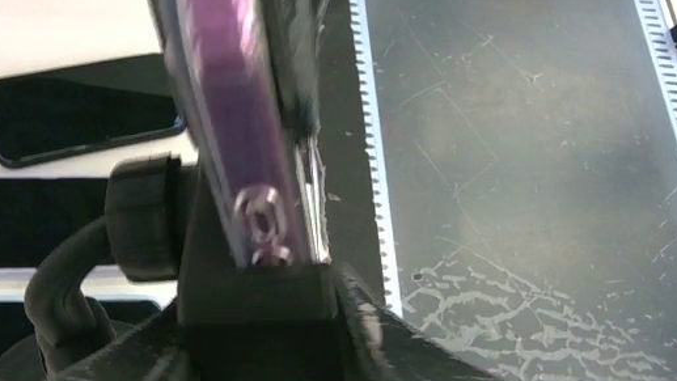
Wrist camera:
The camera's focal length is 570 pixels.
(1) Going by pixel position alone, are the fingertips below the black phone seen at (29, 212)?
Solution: yes
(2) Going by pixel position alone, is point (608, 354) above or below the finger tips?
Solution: below
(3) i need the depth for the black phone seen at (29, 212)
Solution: about 41.1 cm
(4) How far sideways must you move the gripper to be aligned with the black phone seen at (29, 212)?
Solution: left 18.1 cm
